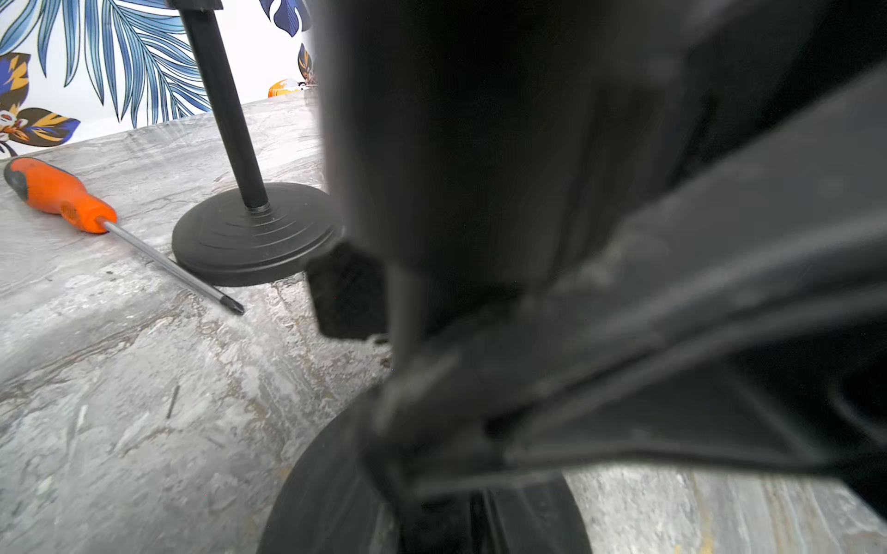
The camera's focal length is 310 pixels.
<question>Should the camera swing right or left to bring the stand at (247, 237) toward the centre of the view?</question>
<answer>left</answer>
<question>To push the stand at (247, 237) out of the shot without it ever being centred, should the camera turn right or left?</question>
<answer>right</answer>
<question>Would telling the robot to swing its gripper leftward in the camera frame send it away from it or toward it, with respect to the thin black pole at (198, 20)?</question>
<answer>toward it</answer>
